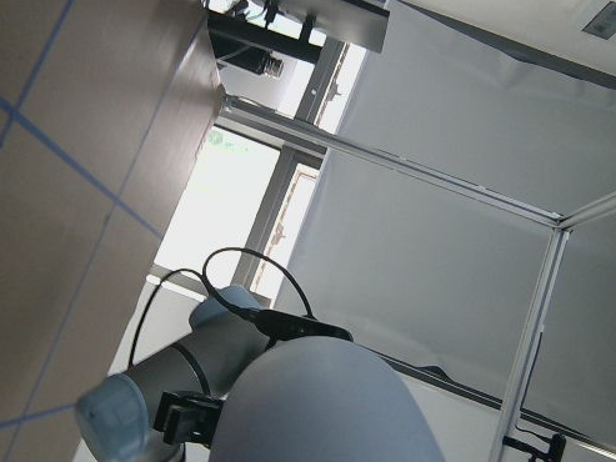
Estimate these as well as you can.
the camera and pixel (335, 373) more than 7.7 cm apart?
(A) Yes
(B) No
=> A
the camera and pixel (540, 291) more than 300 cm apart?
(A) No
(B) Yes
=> A
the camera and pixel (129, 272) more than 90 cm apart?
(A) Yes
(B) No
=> A
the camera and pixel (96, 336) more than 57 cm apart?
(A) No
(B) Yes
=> B
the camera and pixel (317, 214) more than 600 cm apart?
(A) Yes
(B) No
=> B
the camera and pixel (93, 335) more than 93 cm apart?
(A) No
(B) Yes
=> B
